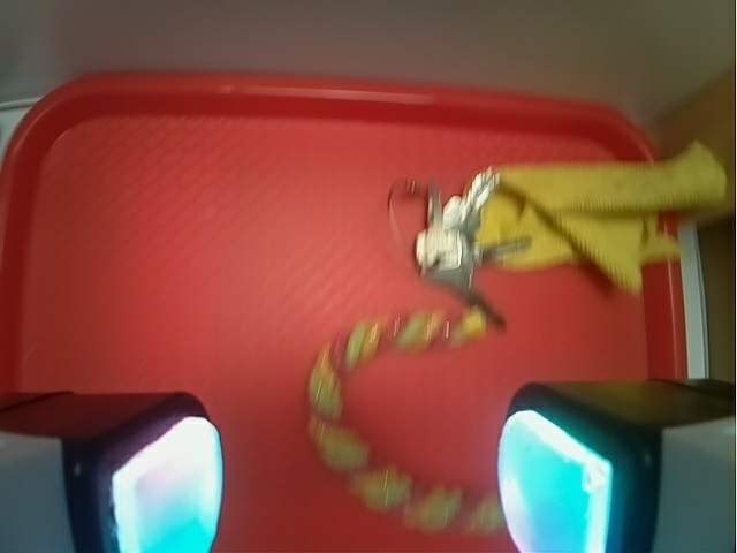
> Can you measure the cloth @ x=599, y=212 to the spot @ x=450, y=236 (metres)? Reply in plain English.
That's roughly 0.088 m.
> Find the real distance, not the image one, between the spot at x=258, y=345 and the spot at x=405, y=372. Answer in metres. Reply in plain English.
That's roughly 0.083 m.
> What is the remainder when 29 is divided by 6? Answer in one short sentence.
The remainder is 5.
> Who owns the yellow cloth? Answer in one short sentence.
I can't tell from the photo who owns the yellow cloth.
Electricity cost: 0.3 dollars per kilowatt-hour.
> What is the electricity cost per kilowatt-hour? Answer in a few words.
0.3 dollars per kilowatt-hour
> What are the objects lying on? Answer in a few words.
A red tray
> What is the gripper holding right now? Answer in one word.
Nothing
